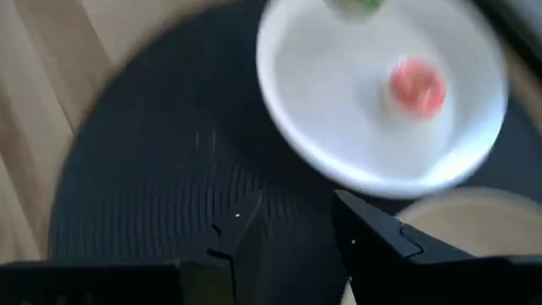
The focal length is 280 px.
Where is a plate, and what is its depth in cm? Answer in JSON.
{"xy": [373, 144], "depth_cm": 19.5}
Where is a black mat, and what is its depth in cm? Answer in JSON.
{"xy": [145, 195], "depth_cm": 18.2}
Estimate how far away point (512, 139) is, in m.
0.223
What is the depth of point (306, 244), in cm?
18.4
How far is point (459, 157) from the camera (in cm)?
20.1
